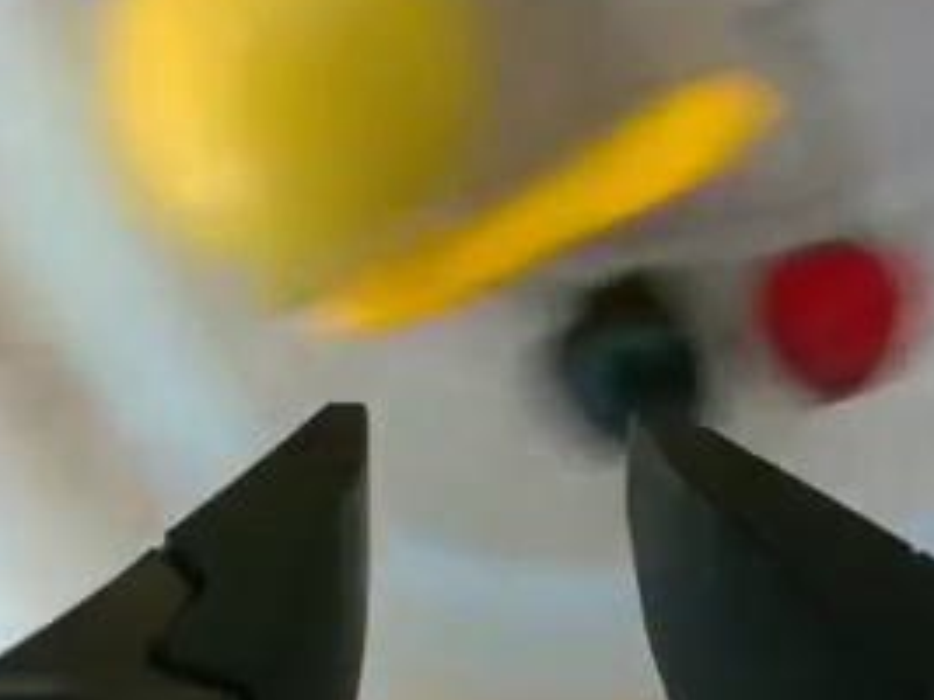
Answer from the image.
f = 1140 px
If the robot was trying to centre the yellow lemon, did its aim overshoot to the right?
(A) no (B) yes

B

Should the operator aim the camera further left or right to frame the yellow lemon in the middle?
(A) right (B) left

B

